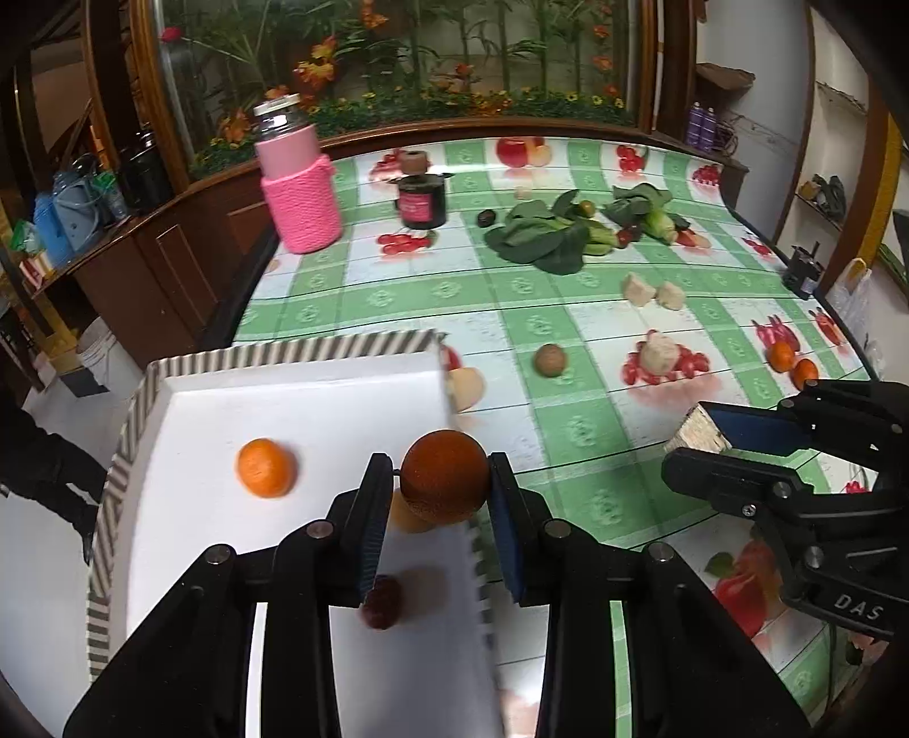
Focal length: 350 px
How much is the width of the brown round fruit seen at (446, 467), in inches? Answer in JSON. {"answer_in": 1.1}
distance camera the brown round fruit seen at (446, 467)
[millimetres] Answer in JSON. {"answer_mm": 102}
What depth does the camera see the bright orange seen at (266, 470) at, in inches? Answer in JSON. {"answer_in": 6.5}
